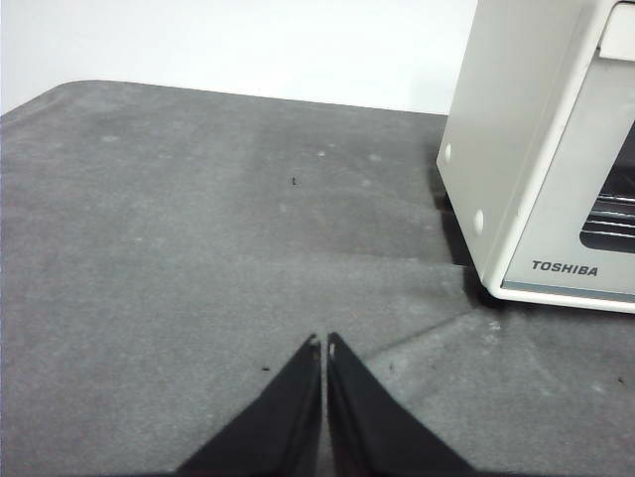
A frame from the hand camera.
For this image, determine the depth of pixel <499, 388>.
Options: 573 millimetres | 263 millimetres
263 millimetres
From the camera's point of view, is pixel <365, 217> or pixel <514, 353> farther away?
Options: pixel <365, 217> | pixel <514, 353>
pixel <365, 217>
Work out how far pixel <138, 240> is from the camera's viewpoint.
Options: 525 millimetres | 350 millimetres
350 millimetres
